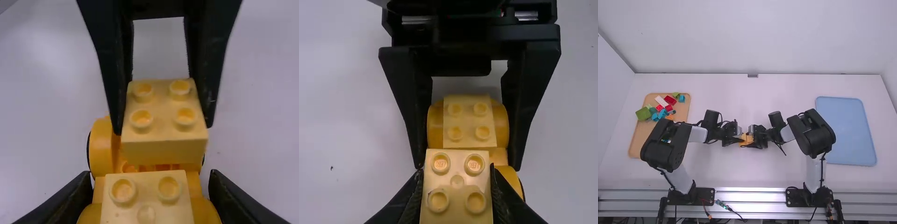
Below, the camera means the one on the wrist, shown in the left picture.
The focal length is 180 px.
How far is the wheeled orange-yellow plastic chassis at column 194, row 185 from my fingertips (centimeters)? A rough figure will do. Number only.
2
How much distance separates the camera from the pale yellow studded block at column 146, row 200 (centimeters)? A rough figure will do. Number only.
7
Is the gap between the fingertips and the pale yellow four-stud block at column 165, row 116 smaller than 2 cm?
No
